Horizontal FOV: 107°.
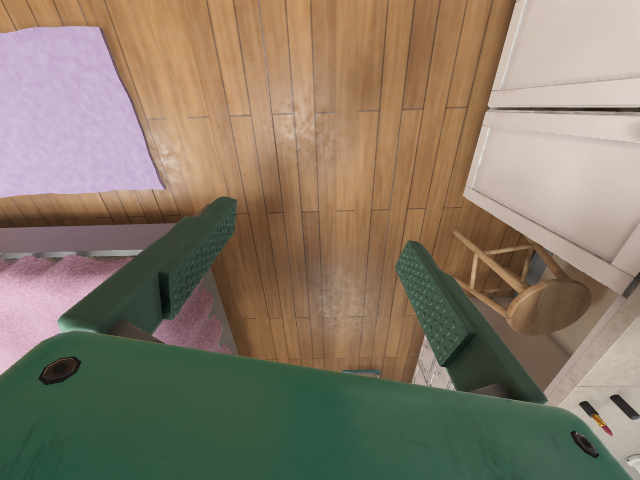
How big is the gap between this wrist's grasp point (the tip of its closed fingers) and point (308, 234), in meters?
1.13

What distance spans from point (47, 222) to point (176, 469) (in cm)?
187.2

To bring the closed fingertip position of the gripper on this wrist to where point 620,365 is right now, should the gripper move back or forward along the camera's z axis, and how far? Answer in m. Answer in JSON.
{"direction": "forward", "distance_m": 0.375}

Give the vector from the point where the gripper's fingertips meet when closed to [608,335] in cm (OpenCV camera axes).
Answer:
(60.5, 20.3, 35.0)

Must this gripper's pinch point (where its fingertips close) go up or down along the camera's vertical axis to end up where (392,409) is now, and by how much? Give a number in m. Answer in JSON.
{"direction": "down", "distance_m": 0.033}

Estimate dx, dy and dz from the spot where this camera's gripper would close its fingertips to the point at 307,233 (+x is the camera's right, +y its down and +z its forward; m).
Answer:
(-0.068, -0.032, 1.122)

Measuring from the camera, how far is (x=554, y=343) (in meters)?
1.19

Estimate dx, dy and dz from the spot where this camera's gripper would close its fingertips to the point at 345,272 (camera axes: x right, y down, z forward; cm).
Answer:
(14.9, 19.4, 124.8)

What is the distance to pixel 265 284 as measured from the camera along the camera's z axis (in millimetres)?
1443

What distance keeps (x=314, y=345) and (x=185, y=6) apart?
187.2 cm

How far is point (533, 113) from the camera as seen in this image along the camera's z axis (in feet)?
2.24

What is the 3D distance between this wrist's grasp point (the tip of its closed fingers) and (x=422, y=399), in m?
0.11

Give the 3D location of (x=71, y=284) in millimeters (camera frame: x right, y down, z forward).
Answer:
(-782, 140, 743)

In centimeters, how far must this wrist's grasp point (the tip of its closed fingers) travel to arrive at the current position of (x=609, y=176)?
73.8

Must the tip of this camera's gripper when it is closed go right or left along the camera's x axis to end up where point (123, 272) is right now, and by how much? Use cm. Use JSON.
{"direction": "left", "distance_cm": 5.9}

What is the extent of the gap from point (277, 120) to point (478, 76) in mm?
815

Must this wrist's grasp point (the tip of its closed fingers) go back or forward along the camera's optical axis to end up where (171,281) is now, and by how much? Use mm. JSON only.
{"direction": "back", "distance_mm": 69}

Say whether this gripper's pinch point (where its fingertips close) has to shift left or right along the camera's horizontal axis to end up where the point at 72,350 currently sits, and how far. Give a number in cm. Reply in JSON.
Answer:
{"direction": "left", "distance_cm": 4.1}

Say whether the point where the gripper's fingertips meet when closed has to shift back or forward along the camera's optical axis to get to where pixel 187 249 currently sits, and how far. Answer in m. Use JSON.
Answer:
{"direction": "back", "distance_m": 0.060}

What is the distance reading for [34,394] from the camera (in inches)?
1.28
